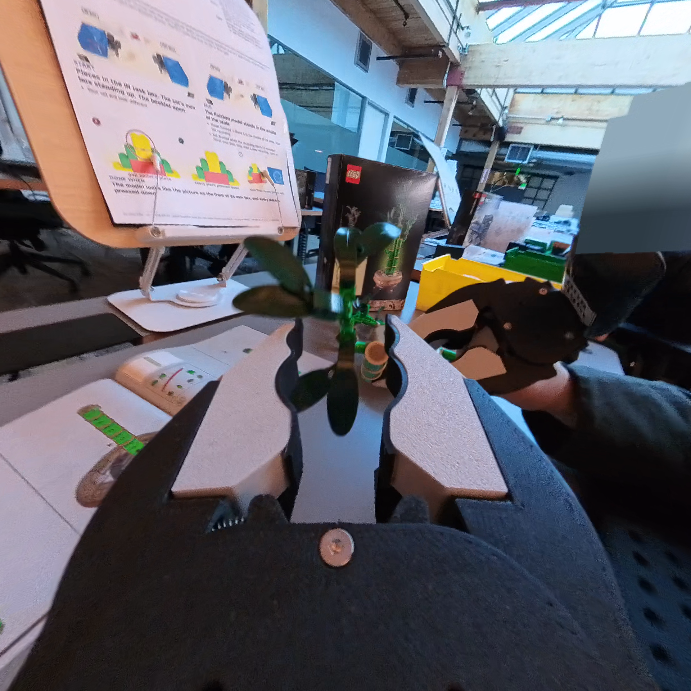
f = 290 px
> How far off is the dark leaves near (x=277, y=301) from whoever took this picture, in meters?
Maybe 0.127 m.
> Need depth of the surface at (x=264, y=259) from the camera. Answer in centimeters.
Roughly 12.9 cm.
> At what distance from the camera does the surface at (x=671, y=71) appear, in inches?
Approximately 142.7 in.
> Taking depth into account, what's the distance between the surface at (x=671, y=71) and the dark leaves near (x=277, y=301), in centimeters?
I get 637.7 cm.
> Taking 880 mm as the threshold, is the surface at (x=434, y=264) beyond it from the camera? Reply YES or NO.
NO.
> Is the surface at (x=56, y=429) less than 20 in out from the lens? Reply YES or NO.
YES.
